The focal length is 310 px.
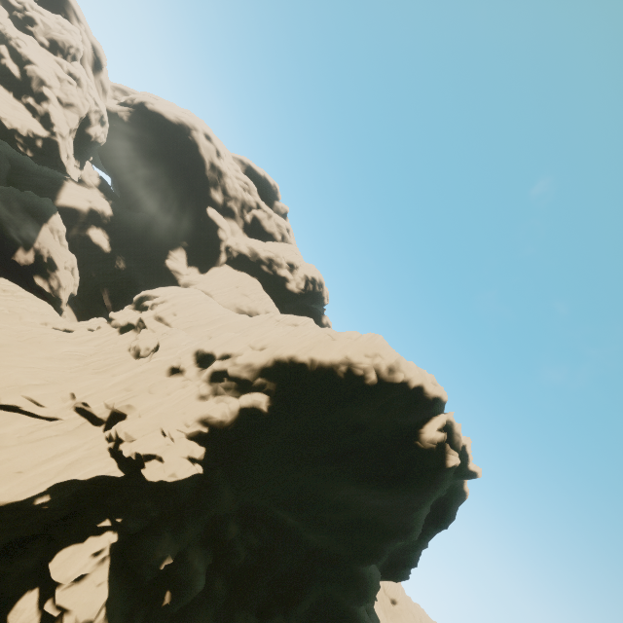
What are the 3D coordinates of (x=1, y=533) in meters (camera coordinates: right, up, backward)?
(-13.30, -9.54, -13.36)

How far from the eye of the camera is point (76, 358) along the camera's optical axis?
1115 inches

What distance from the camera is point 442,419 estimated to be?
24.1 m

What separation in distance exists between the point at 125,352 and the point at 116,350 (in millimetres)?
913

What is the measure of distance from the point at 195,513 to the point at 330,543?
1234cm

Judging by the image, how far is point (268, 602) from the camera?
23.5 metres

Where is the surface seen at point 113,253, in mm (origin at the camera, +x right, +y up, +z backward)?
(-50756, 14840, -79812)

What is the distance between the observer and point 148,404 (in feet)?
71.7

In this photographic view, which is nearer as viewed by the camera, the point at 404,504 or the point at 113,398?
the point at 113,398

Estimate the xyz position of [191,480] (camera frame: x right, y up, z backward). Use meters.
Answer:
(-7.37, -10.35, -19.09)

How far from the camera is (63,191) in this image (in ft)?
236

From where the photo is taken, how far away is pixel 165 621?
17.8 m

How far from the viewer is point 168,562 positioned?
17.2m

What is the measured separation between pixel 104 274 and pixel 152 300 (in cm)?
4677

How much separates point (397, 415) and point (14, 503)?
22730mm

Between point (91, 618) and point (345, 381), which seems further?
point (345, 381)

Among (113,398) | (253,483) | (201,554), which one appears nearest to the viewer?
(201,554)

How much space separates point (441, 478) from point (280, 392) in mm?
14452

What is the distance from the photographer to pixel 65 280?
55562mm

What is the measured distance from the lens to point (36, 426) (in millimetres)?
17141

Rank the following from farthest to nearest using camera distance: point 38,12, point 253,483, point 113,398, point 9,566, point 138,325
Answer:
point 38,12 → point 138,325 → point 253,483 → point 113,398 → point 9,566

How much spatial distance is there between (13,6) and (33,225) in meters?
38.7

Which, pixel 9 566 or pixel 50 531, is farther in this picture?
pixel 50 531
